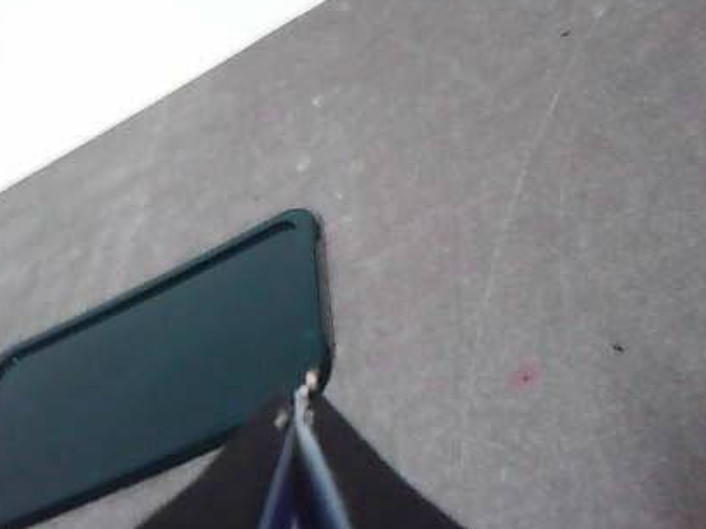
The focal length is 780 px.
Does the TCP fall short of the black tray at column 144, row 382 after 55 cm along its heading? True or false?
False
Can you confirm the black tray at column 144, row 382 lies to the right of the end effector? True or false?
False
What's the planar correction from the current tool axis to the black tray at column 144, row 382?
Left 8.9 cm and down 16.0 cm
